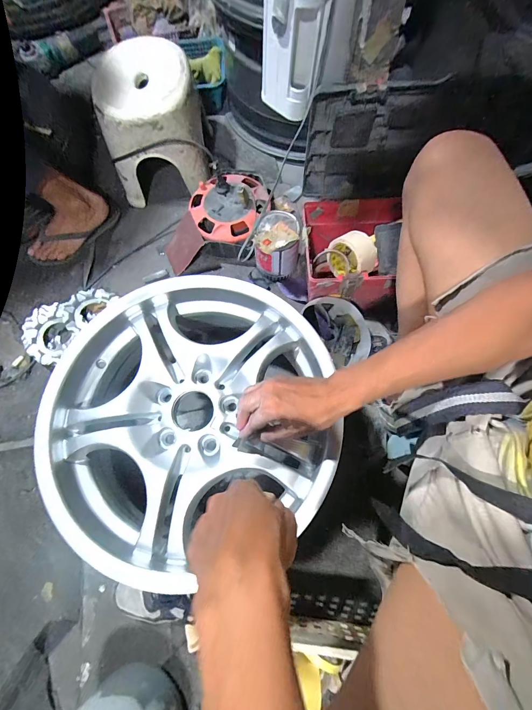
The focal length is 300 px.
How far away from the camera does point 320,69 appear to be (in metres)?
0.465

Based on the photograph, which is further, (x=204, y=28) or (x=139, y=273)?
(x=204, y=28)

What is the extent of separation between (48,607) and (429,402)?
76.0 centimetres

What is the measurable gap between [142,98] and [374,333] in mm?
720

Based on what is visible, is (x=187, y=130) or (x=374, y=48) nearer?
(x=374, y=48)

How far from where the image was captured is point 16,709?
52.3cm

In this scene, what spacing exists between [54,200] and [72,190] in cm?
4.8

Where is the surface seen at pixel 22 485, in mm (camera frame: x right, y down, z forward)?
(-499, 267, 622)

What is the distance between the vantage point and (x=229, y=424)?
487mm

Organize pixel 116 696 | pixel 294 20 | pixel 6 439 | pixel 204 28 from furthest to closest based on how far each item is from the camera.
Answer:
1. pixel 204 28
2. pixel 6 439
3. pixel 116 696
4. pixel 294 20

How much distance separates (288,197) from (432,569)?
0.832 m

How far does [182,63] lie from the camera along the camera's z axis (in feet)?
2.224

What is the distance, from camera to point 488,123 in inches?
20.69

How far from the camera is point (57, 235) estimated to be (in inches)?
29.78

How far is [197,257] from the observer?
742mm

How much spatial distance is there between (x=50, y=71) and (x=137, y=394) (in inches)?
45.64

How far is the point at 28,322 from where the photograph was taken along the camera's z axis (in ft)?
2.282

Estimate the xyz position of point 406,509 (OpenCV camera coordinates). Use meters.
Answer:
(0.174, 0.192, 0.377)

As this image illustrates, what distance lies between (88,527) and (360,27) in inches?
31.32

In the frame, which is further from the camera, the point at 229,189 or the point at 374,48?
the point at 229,189

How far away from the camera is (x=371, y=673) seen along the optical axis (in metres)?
0.246

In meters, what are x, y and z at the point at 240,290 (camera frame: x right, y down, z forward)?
(-0.044, -0.113, 0.529)

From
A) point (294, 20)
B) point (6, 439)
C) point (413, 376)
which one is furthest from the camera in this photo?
point (6, 439)
